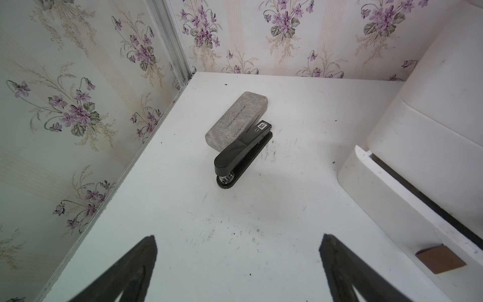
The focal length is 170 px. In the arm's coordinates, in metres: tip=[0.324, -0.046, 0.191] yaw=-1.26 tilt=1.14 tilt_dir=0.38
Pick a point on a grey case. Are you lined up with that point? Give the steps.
Grey case: at (232, 117)
Where the gripper would land, going straight down: (256, 272)
Error right in the image ≈ -0.034 m
Error up in the image ≈ 0.258 m
Image right, in the arm's axes = (cos(yaw), sin(yaw)) = (cos(-1.26), sin(-1.26)) = (0.306, -0.952)
Image up, in the arm's axes = (-sin(yaw), cos(yaw)) = (0.952, 0.306)
Move = error right × image right + error up × image up = -0.034 × (0.306, -0.952) + 0.258 × (0.952, 0.306) = (0.235, 0.111) m
New position = tip + move = (0.324, -0.046) + (0.235, 0.111) = (0.559, 0.065) m
Length of the move = √(0.235² + 0.111²) = 0.260 m
Lined up (within 0.02 m)? 0.260 ≥ 0.02, so no
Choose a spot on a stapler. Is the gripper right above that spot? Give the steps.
Stapler: at (240, 154)
Where the gripper would land, going straight down: (256, 272)
Error right in the image ≈ -0.014 m
Error up in the image ≈ 0.155 m
Image right, in the arm's axes = (cos(yaw), sin(yaw)) = (cos(-1.26), sin(-1.26)) = (0.306, -0.952)
Image up, in the arm's axes = (-sin(yaw), cos(yaw)) = (0.952, 0.306)
Move = error right × image right + error up × image up = -0.014 × (0.306, -0.952) + 0.155 × (0.952, 0.306) = (0.143, 0.061) m
New position = tip + move = (0.324, -0.046) + (0.143, 0.061) = (0.467, 0.015) m
Length of the move = √(0.143² + 0.061²) = 0.155 m
Lined up (within 0.02 m)? 0.155 ≥ 0.02, so no
